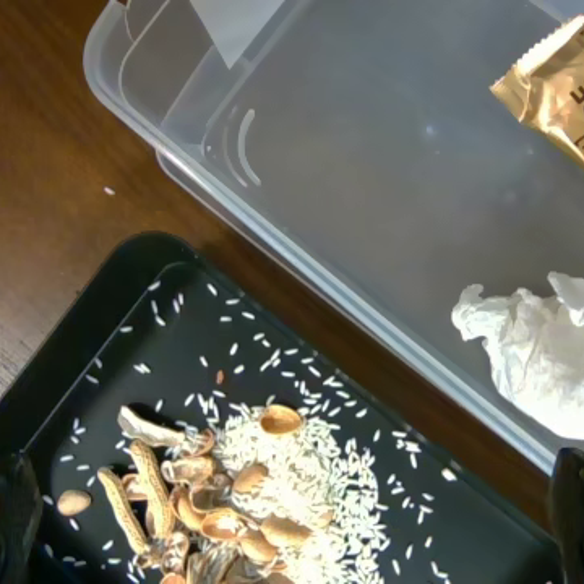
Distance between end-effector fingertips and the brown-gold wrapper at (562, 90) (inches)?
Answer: About 8.5 inches
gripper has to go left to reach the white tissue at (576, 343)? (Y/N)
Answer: N
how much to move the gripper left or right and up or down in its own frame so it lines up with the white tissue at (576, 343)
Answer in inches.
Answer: Right 4.3 inches / down 1.3 inches
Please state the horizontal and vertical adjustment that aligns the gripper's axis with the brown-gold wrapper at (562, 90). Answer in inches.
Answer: Right 4.6 inches / up 2.0 inches
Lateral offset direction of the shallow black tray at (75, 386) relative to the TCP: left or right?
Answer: Left
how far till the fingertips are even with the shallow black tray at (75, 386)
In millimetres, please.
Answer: About 157 millimetres
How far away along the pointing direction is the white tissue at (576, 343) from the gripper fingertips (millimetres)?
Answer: About 103 millimetres
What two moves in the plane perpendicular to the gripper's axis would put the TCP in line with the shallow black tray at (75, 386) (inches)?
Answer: Left 4.6 inches / down 3.7 inches
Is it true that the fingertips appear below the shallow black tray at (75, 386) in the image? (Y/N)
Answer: Y
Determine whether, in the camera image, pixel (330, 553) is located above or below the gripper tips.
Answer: Below
